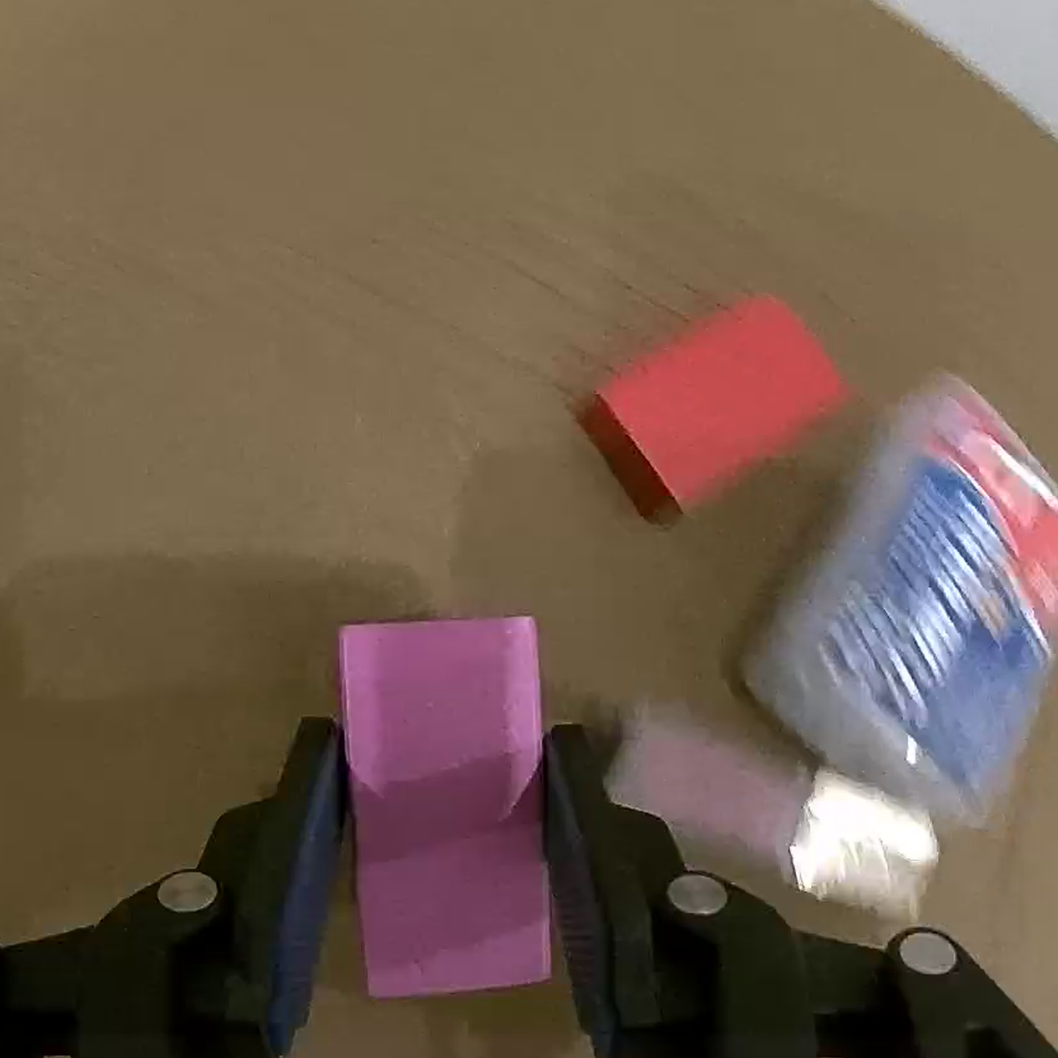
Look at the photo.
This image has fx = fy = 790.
Moving your eyes downward from the top of the picture, which do you hit first: the red block seen at (719, 402) or the pink block seen at (445, 803)? the red block
Suppose someone stood far beyond both objects, looking straight back toward the camera. Which would be nearer to them, the pink block seen at (445, 803) or the red block seen at (719, 402)? the red block
Numbering the items starting from the image's left edge, which gets number 1, the pink block seen at (445, 803) or the red block seen at (719, 402)? the pink block
If your gaze crosses the photo side to side and lands on the red block seen at (719, 402) earlier than the pink block seen at (445, 803), which edge is it heading toward, right or left? left
